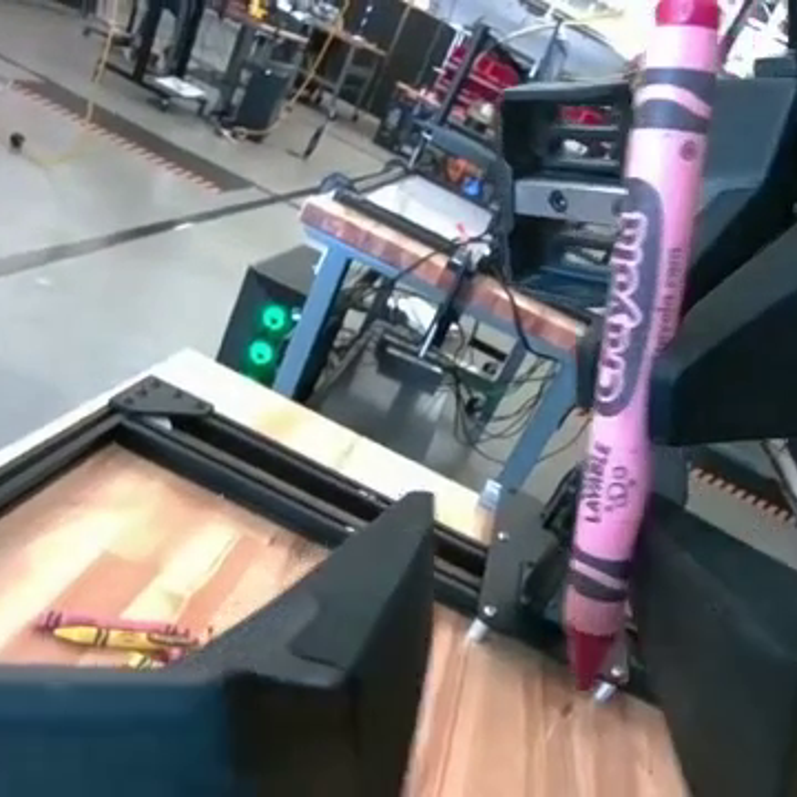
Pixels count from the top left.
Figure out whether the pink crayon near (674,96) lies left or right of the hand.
right
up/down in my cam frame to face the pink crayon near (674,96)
up
